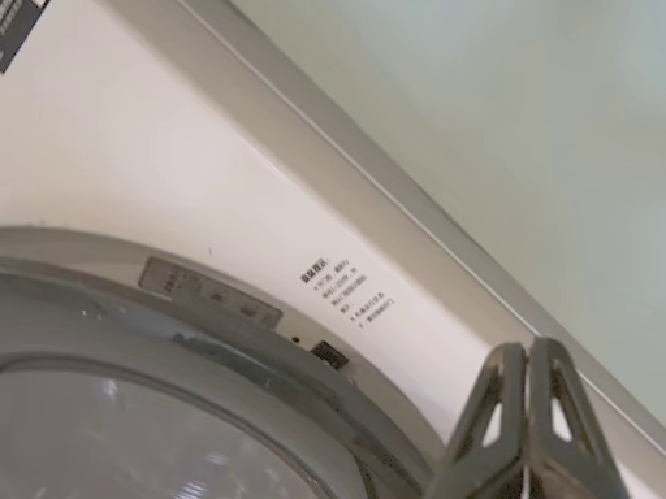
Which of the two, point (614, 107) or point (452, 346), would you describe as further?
point (452, 346)

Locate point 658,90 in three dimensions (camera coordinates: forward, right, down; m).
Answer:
(0.266, 0.145, -0.074)

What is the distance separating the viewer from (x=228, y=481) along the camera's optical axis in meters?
0.517

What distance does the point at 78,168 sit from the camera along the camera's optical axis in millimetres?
364

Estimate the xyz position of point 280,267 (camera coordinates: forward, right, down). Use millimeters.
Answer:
(365, -26, 10)

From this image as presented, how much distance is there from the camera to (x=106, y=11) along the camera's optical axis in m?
0.312

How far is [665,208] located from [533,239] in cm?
7.0

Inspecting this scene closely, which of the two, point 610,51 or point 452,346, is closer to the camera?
point 610,51

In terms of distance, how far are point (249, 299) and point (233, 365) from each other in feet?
0.122

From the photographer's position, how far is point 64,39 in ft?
1.071

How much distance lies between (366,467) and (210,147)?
0.635 ft

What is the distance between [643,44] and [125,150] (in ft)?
0.825

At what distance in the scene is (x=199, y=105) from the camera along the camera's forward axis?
12.77 inches

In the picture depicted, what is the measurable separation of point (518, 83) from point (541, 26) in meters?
0.028

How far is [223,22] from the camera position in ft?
1.029

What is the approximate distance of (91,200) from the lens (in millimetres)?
373

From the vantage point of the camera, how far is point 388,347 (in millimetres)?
378

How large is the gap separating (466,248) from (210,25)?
0.532 ft

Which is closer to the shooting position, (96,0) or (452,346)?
(96,0)

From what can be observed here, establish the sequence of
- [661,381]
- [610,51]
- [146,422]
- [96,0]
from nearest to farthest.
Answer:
[610,51] → [96,0] → [661,381] → [146,422]

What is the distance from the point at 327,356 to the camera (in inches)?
14.99

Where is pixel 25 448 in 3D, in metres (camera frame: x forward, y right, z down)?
(0.554, -0.224, 0.151)

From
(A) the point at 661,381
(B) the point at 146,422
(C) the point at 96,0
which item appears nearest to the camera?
(C) the point at 96,0
